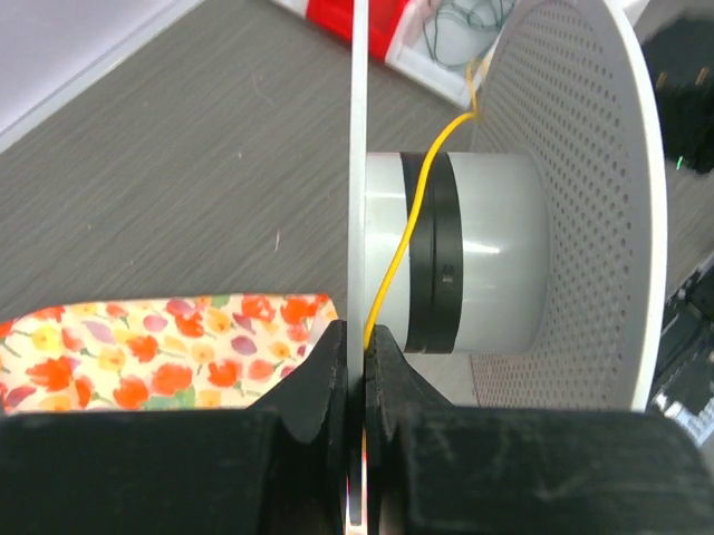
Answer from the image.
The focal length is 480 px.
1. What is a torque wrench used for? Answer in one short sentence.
It is used to tighten bolts or nuts to a set torque.
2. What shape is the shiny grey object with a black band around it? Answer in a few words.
A short, wide cylinder
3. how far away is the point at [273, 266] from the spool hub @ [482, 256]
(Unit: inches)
17.8 in
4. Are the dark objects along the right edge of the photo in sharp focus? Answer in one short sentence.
No, they look blurry.
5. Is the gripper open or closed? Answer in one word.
Closed
